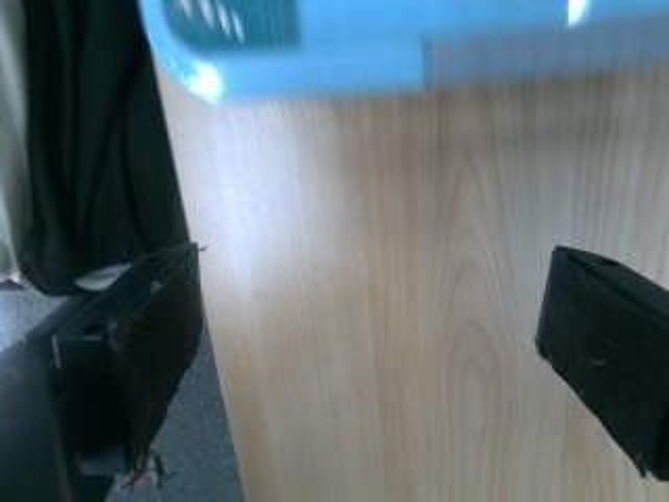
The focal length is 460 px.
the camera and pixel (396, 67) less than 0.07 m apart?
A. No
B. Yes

A

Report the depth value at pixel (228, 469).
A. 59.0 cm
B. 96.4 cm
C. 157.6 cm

B

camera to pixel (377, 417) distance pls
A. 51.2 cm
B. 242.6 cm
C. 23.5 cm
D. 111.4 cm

C

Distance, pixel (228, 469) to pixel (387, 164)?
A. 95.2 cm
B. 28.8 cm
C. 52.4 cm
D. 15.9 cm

A

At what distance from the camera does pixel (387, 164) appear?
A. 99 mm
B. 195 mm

B

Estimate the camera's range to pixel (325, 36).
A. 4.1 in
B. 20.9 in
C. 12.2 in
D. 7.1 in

D

